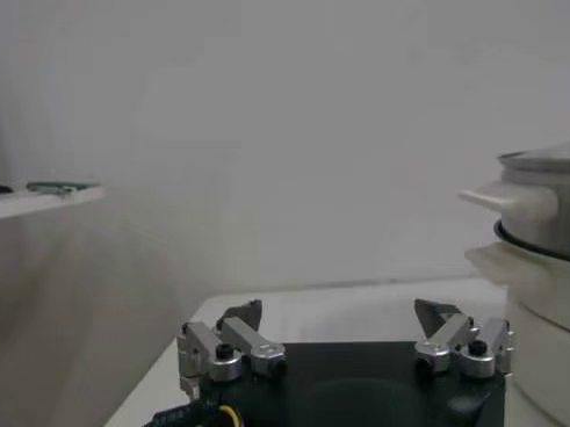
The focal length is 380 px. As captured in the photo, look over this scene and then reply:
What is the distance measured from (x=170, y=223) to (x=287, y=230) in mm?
207

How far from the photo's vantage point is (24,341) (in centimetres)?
75.3

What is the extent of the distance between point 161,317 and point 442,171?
22.18 inches

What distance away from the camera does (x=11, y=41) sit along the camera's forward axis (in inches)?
26.53

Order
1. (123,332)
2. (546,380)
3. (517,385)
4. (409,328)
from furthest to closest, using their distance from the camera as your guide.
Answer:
(123,332)
(409,328)
(517,385)
(546,380)

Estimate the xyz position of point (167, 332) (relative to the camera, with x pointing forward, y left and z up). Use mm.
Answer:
(720, 214, -219)

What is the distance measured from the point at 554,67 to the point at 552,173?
44.6cm

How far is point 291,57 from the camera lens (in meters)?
0.622

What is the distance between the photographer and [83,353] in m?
0.745

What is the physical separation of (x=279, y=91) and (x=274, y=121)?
4.9 cm

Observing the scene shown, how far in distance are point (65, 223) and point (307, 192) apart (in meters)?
0.434

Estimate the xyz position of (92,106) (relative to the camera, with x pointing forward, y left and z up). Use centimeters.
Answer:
(67.5, 32.4, 18.1)

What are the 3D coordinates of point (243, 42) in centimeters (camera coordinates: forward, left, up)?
(62.8, 6.6, 27.7)

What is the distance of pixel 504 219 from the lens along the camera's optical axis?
32.4 cm

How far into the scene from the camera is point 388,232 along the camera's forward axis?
648mm

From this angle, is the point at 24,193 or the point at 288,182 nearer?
the point at 24,193

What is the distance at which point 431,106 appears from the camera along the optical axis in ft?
1.992

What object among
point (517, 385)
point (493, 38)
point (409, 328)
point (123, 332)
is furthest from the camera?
point (123, 332)

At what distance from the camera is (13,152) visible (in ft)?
2.306

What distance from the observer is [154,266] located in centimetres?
70.4

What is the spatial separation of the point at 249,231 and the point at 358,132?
252 mm

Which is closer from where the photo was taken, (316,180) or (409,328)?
(409,328)

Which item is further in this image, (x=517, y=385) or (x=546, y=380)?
(x=517, y=385)
